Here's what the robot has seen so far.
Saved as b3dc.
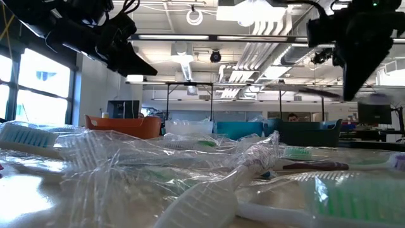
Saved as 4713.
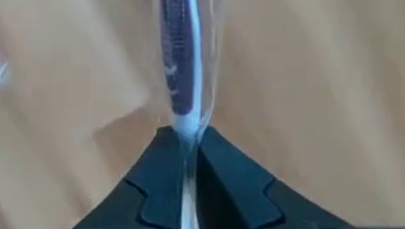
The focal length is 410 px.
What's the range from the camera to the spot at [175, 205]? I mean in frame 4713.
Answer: Estimated at 0.067 m.
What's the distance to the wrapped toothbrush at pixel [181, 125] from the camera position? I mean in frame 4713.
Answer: Depth: 0.103 m.
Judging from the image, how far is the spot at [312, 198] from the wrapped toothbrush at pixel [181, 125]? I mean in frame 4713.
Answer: I get 0.129 m.
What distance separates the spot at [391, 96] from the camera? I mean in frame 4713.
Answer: Its depth is about 0.210 m.
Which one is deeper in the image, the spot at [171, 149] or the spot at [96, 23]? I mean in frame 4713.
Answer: Farther: the spot at [96, 23]
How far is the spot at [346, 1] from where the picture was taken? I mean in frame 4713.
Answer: Roughly 0.197 m.
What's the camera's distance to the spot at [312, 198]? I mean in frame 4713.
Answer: Estimated at 0.212 m.
